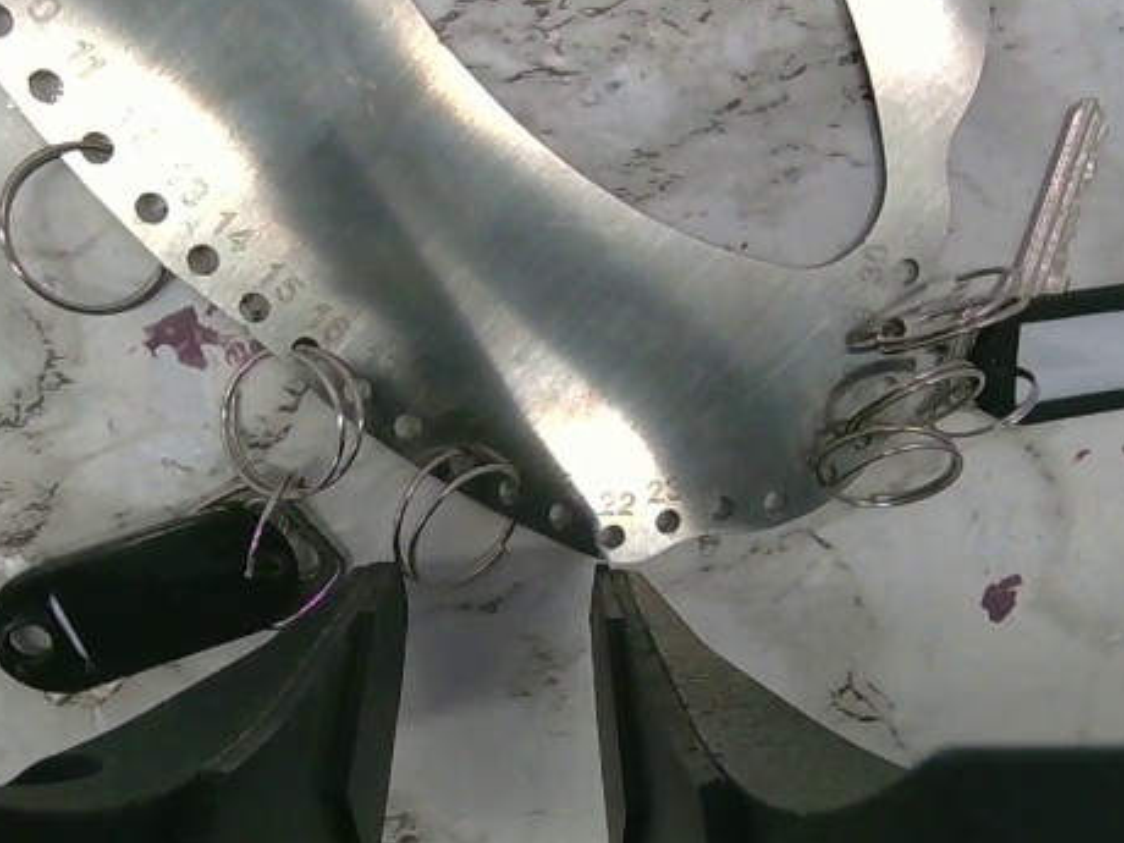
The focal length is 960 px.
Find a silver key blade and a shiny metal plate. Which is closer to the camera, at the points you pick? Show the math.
Silver key blade: pixel (1047, 248), depth ~ 16.0 cm
Shiny metal plate: pixel (313, 162), depth ~ 13.7 cm
Compare the depths: 13.7 < 16.0
Closer to the camera: shiny metal plate
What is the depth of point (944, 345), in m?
0.162
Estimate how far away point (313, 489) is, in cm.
15.2
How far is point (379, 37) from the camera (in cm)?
13.4
